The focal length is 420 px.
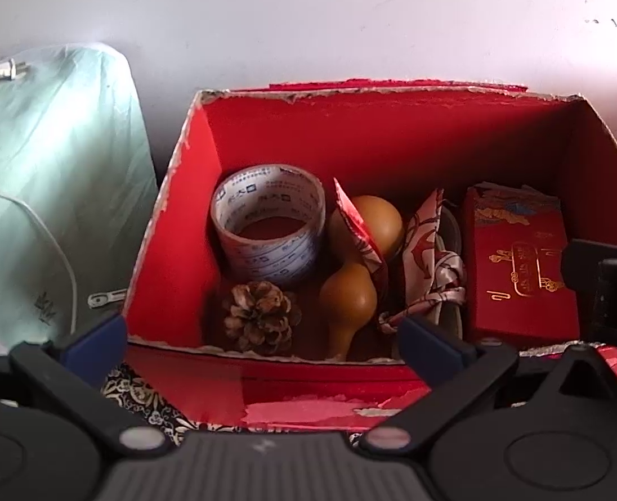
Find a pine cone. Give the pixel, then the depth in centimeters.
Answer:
(260, 316), 27.2 centimeters

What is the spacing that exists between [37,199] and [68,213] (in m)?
0.04

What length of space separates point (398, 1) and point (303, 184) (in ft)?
0.63

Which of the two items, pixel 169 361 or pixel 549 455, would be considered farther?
pixel 169 361

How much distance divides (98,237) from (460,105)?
0.34 meters

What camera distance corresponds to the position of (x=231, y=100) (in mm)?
274

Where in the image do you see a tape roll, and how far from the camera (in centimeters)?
(269,228), 36.2 centimeters

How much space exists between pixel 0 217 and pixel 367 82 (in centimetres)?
29.1

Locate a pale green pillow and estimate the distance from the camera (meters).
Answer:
(40,156), 0.289 meters

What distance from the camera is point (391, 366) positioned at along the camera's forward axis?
156 mm

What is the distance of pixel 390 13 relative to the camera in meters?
0.33

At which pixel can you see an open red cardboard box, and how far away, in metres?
(366, 133), 0.297 metres

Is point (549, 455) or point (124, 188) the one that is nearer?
point (549, 455)

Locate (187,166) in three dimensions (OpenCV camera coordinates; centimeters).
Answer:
(-7.5, -5.2, 25.1)

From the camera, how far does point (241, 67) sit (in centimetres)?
39.7

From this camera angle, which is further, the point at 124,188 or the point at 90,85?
the point at 124,188

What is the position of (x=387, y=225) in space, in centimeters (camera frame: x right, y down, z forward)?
(5.6, -1.8, 29.5)

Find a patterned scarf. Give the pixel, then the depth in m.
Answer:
(429,268), 0.269 m

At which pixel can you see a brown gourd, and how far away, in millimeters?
(350, 296), 277 millimeters

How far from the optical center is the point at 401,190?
340 millimetres

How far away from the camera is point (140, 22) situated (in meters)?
0.36

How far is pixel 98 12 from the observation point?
35.3 cm

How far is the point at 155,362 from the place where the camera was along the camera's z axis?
172mm
